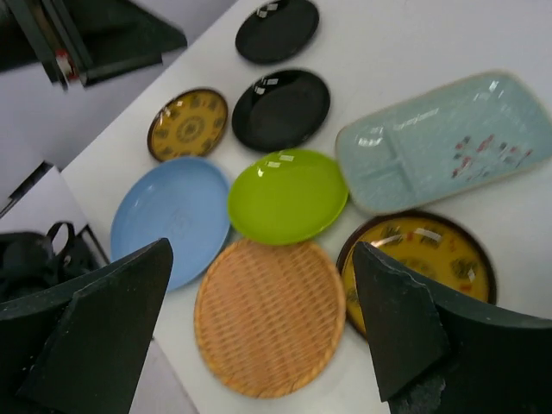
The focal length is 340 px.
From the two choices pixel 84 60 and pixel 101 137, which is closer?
pixel 84 60

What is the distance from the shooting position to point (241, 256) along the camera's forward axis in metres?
0.41

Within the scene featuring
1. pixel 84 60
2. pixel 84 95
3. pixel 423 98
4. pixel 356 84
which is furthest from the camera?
pixel 84 95

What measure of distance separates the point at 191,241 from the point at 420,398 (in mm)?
406

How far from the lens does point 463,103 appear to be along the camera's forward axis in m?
0.39

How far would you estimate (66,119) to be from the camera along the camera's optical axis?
2.098ft

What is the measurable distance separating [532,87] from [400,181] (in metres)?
0.19

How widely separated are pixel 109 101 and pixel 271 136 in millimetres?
393

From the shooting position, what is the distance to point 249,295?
39.3 centimetres

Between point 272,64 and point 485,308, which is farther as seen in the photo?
point 272,64

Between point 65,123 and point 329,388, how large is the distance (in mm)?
652

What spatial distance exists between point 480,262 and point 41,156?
0.75 metres

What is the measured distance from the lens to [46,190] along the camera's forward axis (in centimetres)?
63.3

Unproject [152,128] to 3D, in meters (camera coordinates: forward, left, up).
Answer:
(0.573, 0.211, 0.143)

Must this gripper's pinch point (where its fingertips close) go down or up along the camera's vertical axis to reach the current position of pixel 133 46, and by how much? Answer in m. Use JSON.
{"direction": "up", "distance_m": 0.136}

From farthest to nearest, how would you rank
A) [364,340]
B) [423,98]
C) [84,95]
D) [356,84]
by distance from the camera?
[84,95], [356,84], [423,98], [364,340]

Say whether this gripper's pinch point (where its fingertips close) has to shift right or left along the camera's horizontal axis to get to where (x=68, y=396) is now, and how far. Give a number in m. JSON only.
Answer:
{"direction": "left", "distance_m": 0.042}

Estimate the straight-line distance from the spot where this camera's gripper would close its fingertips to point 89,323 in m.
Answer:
0.08

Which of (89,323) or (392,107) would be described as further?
(392,107)

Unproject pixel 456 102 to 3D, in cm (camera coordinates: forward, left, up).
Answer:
(39.6, -21.3, 13.0)

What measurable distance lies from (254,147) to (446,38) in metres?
0.30

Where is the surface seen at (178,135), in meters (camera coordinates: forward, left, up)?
(0.560, 0.162, 0.127)

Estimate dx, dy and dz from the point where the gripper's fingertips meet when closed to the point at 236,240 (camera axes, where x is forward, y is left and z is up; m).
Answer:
(0.292, 0.045, -0.020)

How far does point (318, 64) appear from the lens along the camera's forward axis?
0.52 m

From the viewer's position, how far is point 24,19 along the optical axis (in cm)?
20.4

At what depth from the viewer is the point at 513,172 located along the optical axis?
0.34m

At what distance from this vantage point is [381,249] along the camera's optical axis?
1.202ft
